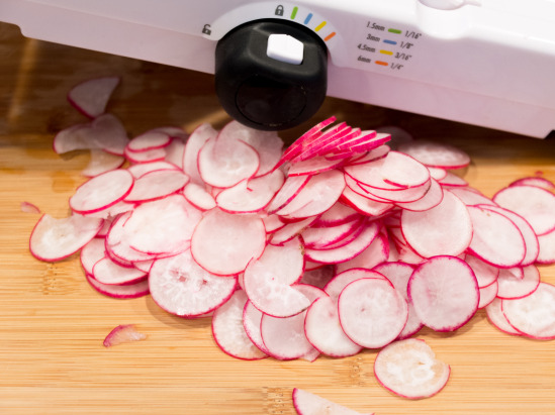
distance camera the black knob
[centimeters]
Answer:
I'd say 34.1 cm.
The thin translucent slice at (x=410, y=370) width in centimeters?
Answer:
3.0 cm or so.
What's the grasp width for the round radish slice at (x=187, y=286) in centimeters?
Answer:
The round radish slice at (x=187, y=286): about 3.4 cm.
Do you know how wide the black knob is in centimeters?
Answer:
The black knob: about 4.4 cm.
